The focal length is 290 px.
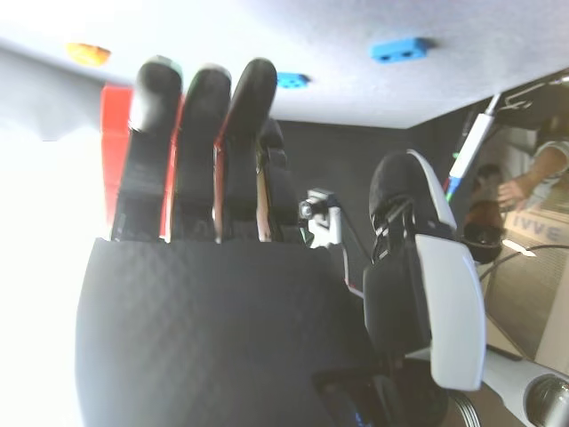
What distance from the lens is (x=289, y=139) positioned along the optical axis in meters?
1.031

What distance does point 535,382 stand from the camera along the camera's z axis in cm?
44.6

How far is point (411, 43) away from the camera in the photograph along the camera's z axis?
0.266 m

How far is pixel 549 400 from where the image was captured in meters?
0.415

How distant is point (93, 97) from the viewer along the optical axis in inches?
18.48

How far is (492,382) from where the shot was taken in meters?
0.507
